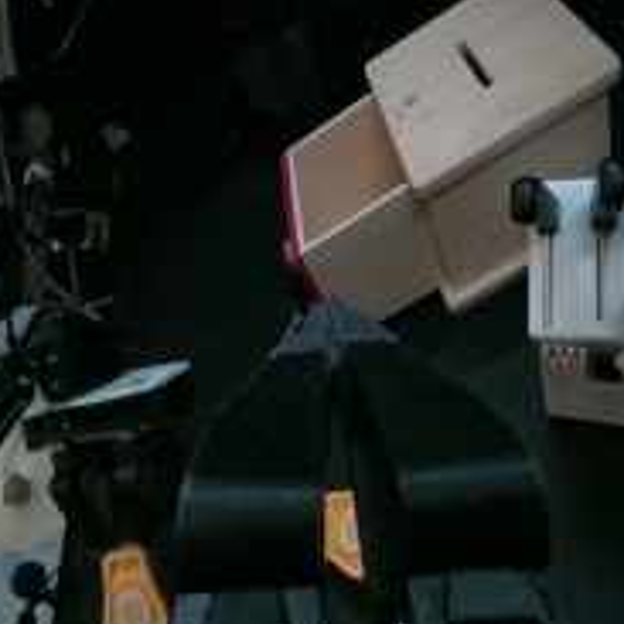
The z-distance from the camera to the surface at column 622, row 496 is 0.337 meters.
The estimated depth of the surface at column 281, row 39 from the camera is 0.601 meters.
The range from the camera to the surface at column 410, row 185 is 0.394 meters.
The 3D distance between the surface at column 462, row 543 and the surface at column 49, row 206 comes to 0.382 meters.
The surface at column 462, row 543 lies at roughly 0.074 meters from the camera.
